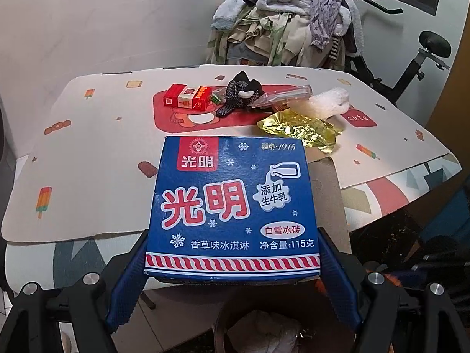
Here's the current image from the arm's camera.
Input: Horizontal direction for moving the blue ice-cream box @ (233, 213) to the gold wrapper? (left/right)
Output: right
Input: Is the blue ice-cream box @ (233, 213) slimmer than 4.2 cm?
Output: no
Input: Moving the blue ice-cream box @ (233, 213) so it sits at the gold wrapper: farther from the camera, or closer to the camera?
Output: farther
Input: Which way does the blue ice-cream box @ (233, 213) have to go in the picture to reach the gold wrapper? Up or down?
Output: up
